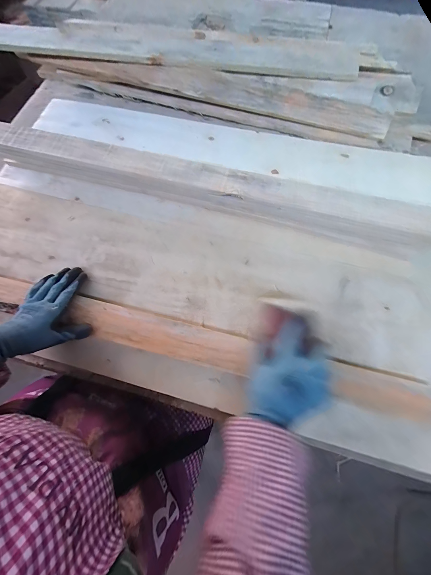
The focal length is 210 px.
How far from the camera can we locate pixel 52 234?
1.379 ft

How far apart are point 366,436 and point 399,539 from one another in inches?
34.11

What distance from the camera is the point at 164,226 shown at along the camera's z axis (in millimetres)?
442

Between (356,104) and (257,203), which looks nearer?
(257,203)

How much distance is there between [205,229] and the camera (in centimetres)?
43.8

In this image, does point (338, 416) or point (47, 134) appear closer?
point (338, 416)

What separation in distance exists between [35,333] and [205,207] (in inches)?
14.45

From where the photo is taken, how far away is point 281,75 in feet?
1.54

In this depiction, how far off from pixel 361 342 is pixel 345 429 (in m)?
0.14

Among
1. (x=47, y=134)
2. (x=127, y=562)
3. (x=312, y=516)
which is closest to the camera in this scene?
(x=127, y=562)

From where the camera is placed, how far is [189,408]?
0.38m

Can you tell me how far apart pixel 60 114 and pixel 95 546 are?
805 millimetres

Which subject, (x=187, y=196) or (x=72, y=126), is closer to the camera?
(x=187, y=196)

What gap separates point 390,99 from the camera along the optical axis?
1.622 ft

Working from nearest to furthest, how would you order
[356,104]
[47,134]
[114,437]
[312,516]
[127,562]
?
[127,562] < [114,437] < [47,134] < [356,104] < [312,516]

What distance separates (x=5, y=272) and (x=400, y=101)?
37.56 inches

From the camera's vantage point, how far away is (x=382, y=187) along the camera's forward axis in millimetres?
508

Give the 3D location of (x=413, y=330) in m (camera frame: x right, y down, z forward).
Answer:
(0.349, 0.072, 0.412)

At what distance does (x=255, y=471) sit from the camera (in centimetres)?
29.3

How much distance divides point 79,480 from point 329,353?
0.37 metres

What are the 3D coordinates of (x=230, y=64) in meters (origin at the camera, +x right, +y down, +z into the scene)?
(0.031, -0.515, 0.455)

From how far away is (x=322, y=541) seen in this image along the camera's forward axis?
2.883 ft

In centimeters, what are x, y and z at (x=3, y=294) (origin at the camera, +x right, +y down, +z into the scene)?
(-39.5, 1.0, 37.6)
